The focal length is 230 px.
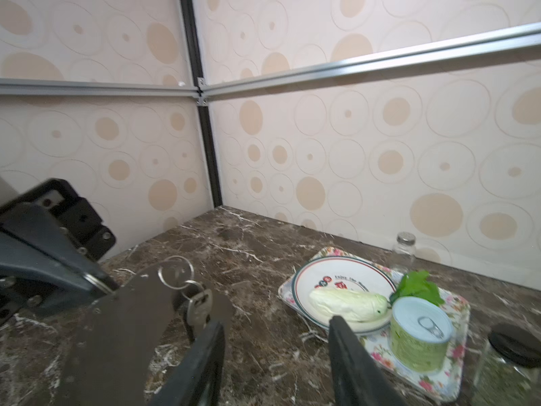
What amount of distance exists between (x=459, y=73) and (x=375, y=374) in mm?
576

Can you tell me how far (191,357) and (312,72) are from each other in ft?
2.066

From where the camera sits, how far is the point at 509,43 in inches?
14.43

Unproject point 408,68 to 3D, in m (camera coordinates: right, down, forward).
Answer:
(0.297, -0.270, 0.479)

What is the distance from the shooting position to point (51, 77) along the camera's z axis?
0.542m

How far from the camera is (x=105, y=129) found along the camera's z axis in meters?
0.643

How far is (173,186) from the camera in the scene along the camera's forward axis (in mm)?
838

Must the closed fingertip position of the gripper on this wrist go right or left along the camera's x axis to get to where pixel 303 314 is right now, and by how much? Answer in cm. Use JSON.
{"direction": "right", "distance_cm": 5.4}

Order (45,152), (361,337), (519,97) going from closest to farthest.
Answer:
(361,337) < (519,97) < (45,152)

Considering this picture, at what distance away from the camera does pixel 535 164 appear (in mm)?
411

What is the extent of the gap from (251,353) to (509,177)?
578mm

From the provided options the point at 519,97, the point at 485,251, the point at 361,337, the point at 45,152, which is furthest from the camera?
the point at 45,152

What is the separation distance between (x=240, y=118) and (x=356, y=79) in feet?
1.327

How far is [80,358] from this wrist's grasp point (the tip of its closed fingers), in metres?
0.109

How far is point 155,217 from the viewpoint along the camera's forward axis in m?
0.798

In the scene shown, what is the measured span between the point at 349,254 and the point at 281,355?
0.925 feet

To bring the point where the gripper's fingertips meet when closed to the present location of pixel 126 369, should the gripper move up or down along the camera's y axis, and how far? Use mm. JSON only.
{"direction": "down", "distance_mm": 37}

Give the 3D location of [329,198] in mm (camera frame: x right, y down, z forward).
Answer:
(182, -13, 692)

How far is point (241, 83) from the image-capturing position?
0.719 m

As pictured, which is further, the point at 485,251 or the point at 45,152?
the point at 45,152

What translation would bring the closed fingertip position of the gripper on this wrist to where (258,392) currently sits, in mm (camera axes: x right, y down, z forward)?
(-19, 194, 219)

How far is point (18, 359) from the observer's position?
0.391 m

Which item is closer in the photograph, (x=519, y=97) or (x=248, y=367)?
(x=248, y=367)

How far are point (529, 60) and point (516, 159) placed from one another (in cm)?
15.9

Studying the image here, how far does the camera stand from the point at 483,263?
50.0 cm

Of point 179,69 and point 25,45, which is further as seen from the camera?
point 179,69

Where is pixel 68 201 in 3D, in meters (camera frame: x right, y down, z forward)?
(-0.168, -0.001, 0.193)
